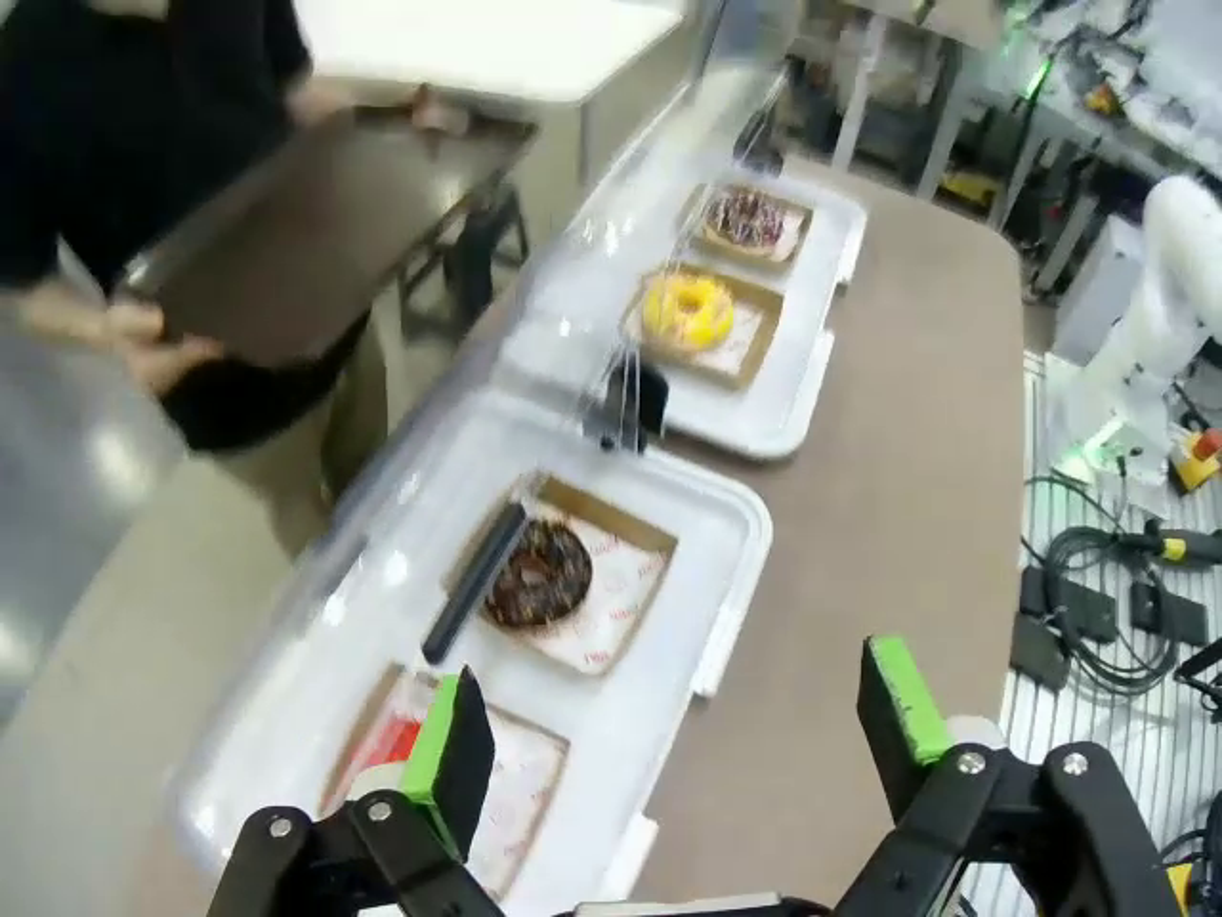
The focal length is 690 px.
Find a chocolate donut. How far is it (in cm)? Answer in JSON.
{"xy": [541, 587], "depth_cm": 51.2}
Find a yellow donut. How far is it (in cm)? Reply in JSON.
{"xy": [690, 310], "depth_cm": 69.1}
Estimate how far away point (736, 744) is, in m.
0.481
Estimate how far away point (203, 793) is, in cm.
30.9
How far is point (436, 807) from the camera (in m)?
0.101
